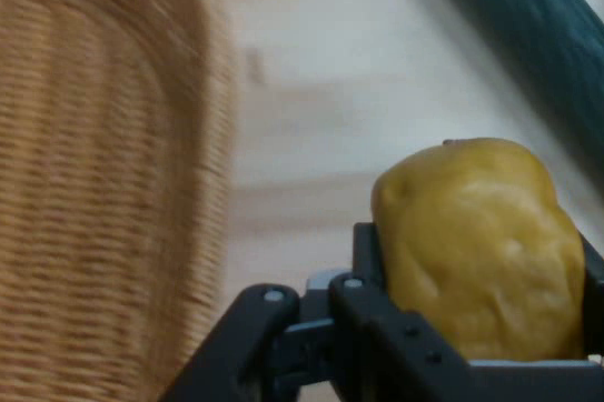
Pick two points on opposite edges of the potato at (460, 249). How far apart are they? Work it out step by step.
True size ≈ 4.4 cm
Edge pixels: (382, 249), (583, 249)
Size in pixels = 583 - 382 = 201 px
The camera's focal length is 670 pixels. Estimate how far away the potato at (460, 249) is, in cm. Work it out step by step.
Depth = focal length × true size / size in pixels = 670 × 4.4 / 201 = 14.7 cm
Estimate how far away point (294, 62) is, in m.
0.33
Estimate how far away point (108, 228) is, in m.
0.30
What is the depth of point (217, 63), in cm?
26.8
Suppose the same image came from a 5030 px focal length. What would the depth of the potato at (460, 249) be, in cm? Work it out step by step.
Depth = focal length × true size / size in pixels = 5030 × 4.4 / 201 = 110.1 cm
